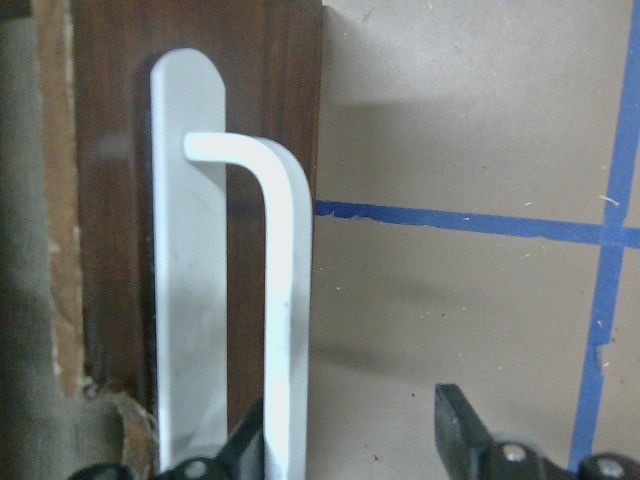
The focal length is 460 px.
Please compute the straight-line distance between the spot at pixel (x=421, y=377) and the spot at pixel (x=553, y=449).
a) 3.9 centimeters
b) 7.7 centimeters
b
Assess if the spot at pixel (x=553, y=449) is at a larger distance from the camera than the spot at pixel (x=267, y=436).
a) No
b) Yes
b
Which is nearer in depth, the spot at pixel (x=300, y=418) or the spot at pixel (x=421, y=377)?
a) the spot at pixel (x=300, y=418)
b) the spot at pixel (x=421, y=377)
a
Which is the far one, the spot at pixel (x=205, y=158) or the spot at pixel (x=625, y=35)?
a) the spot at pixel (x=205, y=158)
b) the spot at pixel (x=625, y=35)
b
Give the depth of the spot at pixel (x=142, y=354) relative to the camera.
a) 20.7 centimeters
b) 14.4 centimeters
b
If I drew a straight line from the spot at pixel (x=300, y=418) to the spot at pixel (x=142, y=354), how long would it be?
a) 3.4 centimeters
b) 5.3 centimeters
b
